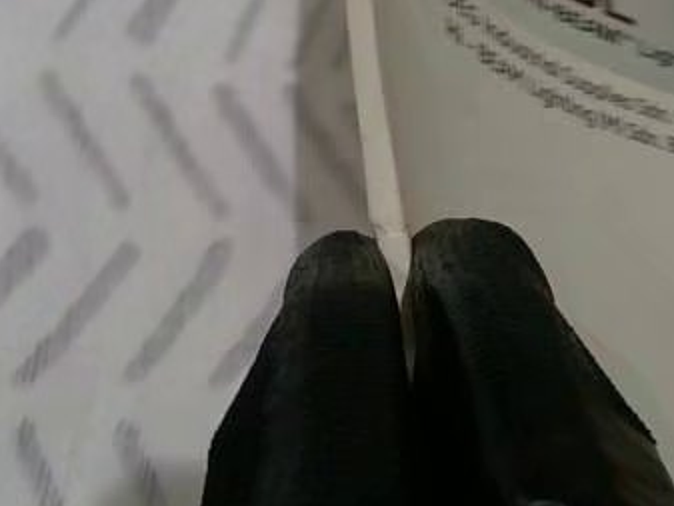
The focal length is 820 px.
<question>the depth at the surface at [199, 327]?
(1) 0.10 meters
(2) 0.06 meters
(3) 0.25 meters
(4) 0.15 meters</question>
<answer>(4)</answer>
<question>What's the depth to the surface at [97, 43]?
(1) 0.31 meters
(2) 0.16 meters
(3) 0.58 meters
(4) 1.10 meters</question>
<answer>(2)</answer>
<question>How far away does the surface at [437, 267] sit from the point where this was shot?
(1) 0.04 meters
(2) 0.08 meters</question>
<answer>(2)</answer>
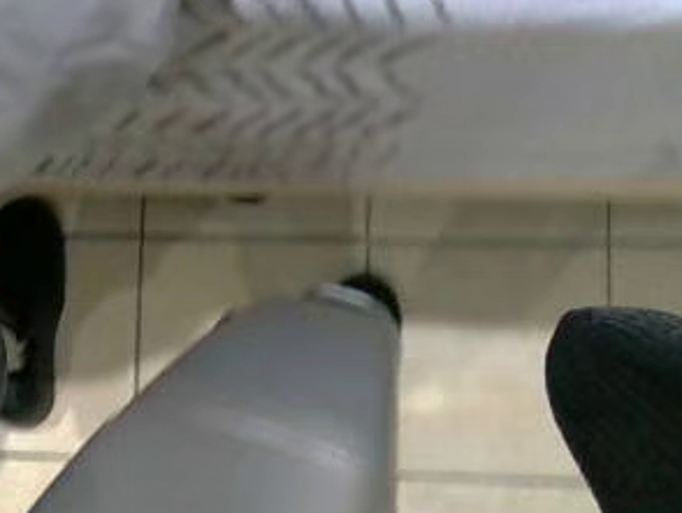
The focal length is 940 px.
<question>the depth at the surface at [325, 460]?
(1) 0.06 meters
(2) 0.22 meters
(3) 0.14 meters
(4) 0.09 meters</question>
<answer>(2)</answer>
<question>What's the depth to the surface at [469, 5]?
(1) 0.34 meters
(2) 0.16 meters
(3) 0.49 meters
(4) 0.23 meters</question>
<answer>(1)</answer>
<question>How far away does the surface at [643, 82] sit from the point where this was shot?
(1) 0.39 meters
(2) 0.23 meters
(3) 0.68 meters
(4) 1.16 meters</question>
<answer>(1)</answer>
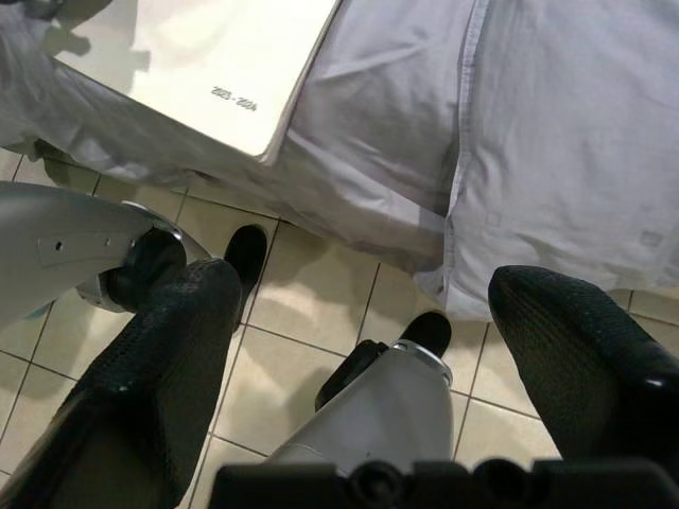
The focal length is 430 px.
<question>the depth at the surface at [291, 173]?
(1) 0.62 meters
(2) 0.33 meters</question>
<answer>(2)</answer>
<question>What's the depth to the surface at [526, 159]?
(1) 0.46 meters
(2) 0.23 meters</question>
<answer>(2)</answer>
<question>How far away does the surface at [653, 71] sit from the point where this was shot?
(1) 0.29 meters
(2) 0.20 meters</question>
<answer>(2)</answer>
